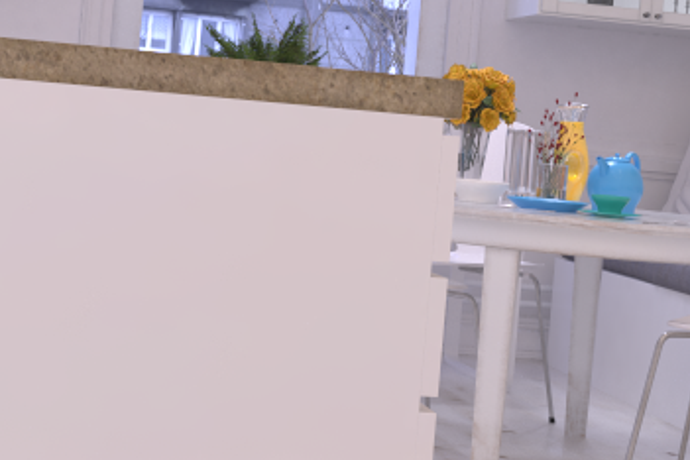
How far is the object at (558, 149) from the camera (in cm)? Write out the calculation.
Endpoints: (569, 101), (571, 200)
True span ≈ 24.4 cm
Span in the image = √((571 - 569)² + (200 - 101)²) = 99 px
Focal length ≈ 1740 px
Depth = focal length · true span / span in the image = 1740 · 24.4 / 99 = 428.8 cm
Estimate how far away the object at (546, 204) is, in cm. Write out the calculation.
Endpoints: (506, 197), (586, 206)
True span ≈ 18.9 cm
Span in the image = √((586 - 506)² + (206 - 197)²) = 81 px
Depth = focal length · true span / span in the image = 1740 · 18.9 / 81 = 406.0 cm
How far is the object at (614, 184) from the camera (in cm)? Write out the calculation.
Endpoints: (617, 154), (617, 217)
True span ≈ 15.6 cm
Span in the image = 217 - 154 = 63 px
Depth = focal length · true span / span in the image = 1740 · 15.6 / 63 = 430.9 cm
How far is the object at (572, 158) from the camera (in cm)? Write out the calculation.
Endpoints: (570, 101), (578, 201)
True span ≈ 25.7 cm
Span in the image = √((578 - 570)² + (201 - 101)²) = 100 px
Depth = focal length · true span / span in the image = 1740 · 25.7 / 100 = 447.2 cm
